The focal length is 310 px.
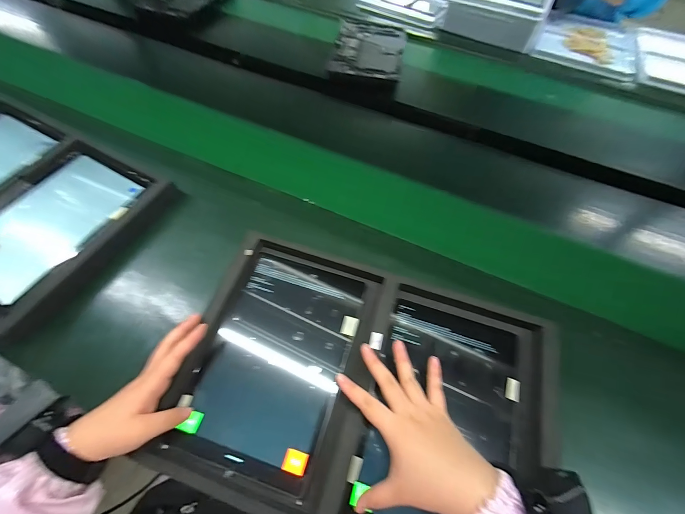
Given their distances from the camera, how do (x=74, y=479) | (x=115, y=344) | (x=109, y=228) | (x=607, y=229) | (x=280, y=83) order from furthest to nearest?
(x=607, y=229), (x=280, y=83), (x=109, y=228), (x=115, y=344), (x=74, y=479)

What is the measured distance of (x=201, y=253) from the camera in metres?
0.502

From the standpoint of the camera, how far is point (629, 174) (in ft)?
3.180

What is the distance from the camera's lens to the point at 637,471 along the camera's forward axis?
560mm

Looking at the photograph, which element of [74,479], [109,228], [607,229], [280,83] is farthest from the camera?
[607,229]

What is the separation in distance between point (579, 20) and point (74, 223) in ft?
4.627

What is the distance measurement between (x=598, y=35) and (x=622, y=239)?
0.638 m

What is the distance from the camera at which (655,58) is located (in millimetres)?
1072

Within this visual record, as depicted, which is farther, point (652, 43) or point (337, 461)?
point (652, 43)

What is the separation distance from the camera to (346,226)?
59.9 cm

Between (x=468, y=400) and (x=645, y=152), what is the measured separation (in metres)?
1.039

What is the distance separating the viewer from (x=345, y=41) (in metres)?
0.768

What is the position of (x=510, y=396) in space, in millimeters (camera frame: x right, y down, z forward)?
(201, 167, 366)

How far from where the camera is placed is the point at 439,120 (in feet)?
3.699

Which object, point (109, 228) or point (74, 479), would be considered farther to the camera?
point (109, 228)

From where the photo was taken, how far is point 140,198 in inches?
18.92

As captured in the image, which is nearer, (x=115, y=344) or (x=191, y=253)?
(x=115, y=344)

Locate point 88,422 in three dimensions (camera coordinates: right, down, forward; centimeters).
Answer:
(-24.6, 16.0, 29.6)

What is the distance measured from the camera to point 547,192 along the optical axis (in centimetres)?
113.5

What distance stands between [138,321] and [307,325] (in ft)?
0.755

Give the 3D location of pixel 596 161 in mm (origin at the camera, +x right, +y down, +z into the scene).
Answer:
(841, -315, 1011)

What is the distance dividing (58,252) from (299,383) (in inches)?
18.30

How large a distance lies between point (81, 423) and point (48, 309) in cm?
18.4
